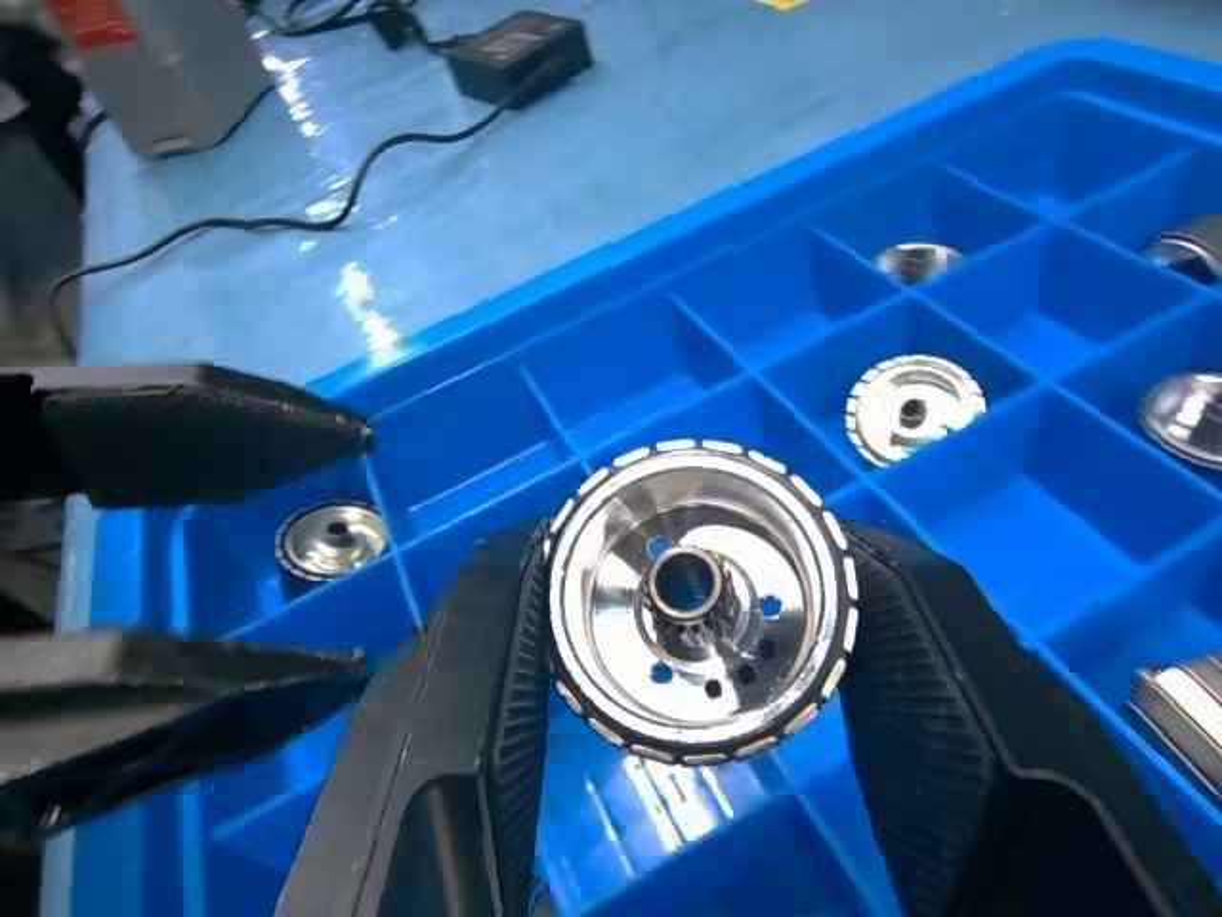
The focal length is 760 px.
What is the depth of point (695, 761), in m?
0.083
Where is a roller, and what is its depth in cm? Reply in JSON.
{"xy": [695, 598], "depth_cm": 9.2}
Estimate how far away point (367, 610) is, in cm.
19.9
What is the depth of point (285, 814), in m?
0.155
